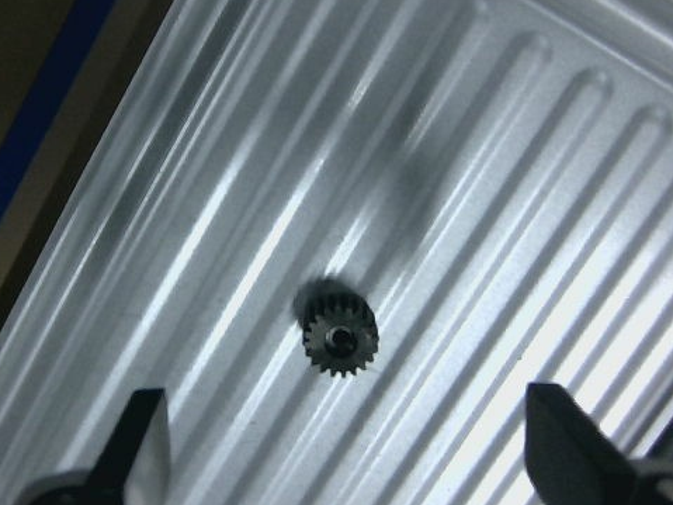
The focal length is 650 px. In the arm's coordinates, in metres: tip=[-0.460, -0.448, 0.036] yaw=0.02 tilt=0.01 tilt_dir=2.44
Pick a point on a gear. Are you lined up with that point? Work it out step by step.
Gear: pixel (340, 339)
Where the gripper would land: (337, 361)
Offset right in the image ≈ 0.002 m
Offset up in the image ≈ 0.005 m
Image right, in the arm's axes = (cos(yaw), sin(yaw)) = (cos(0.02), sin(0.02)) = (1.000, 0.020)
Image up, in the arm's axes = (-sin(yaw), cos(yaw)) = (-0.020, 1.000)
Move = offset right × image right + offset up × image up = 0.002 × (1.000, 0.020) + 0.005 × (-0.020, 1.000) = (0.002, 0.005) m
Goal = tip + move = (-0.460, -0.448) + (0.002, 0.005) = (-0.458, -0.443) m
Length of the move = √(0.002² + 0.005²) = 0.005 m
Lined up (within 0.02 m)? 0.005 < 0.02, so yes
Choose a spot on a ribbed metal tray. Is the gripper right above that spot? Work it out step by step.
Ribbed metal tray: pixel (412, 87)
Where the gripper would land: (337, 361)
Offset right in the image ≈ 0.024 m
Offset up in the image ≈ 0.078 m
Image right, in the arm's axes = (cos(yaw), sin(yaw)) = (cos(0.02), sin(0.02)) = (1.000, 0.020)
Image up, in the arm's axes = (-sin(yaw), cos(yaw)) = (-0.020, 1.000)
Move = offset right × image right + offset up × image up = 0.024 × (1.000, 0.020) + 0.078 × (-0.020, 1.000) = (0.022, 0.078) m
Goal = tip + move = (-0.460, -0.448) + (0.022, 0.078) = (-0.438, -0.370) m
Length of the move = √(0.022² + 0.078²) = 0.081 m
Lined up (within 0.02 m)? 0.081 ≥ 0.02, so no
